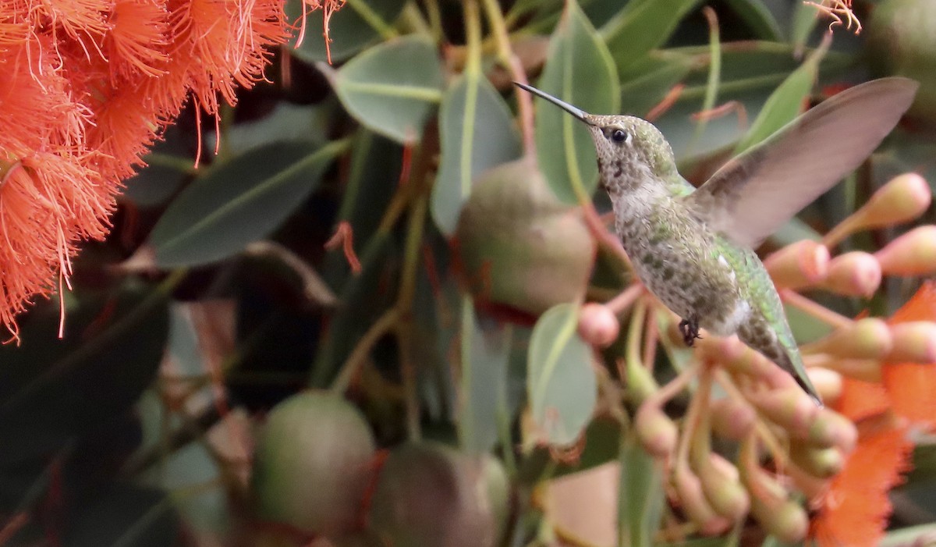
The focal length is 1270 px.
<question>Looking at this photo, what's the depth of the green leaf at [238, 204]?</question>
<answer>34.1 cm.</answer>
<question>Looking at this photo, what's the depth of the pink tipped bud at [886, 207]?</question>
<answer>24.5 cm.</answer>
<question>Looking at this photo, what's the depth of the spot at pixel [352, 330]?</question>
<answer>38.5 cm.</answer>
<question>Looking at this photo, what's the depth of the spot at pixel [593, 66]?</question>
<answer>27.2 cm.</answer>
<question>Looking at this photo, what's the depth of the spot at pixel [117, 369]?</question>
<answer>37.3 cm.</answer>
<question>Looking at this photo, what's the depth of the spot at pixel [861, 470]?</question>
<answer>27.9 cm.</answer>
